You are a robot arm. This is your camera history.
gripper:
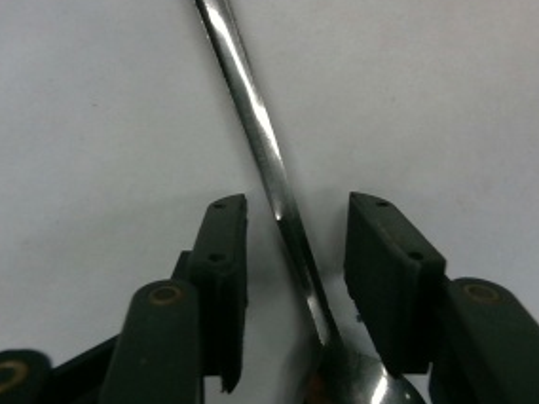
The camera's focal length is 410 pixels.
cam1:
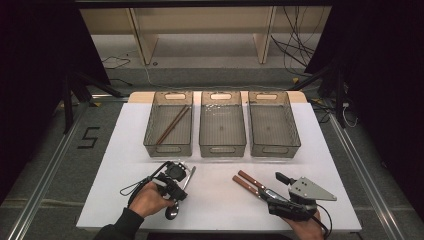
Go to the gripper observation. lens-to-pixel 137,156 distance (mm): 108
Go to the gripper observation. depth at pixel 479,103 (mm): 112
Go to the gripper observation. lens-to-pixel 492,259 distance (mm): 116
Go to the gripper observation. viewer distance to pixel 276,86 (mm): 109
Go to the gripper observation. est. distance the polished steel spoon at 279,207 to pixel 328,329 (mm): 35
